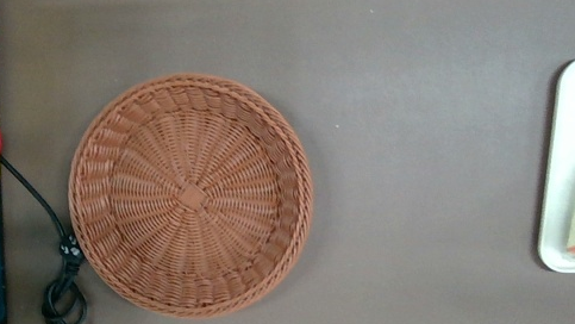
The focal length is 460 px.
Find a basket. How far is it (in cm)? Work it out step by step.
Location: (191, 194)
Endpoints: (69, 195), (311, 195)
Span in the image = 311 - 69 = 242 px
True span ≈ 28.9 cm
Distance = focal length · true span / span in the image = 460 · 28.9 / 242 = 54.9 cm
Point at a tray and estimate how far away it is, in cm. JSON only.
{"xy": [564, 159], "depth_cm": 56.9}
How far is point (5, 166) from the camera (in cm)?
60.6
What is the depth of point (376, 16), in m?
0.556
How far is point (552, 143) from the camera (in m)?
0.566
